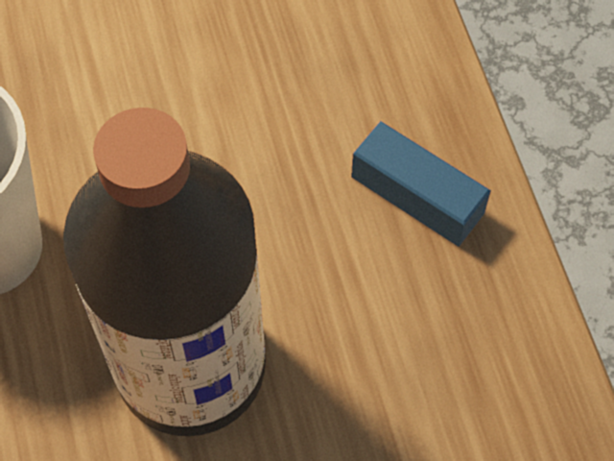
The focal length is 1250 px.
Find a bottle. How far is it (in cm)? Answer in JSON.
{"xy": [169, 276], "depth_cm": 42.8}
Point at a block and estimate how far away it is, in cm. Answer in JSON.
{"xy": [419, 183], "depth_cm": 58.9}
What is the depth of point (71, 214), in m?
0.45
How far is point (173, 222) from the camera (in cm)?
41.7
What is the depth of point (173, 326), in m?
0.45
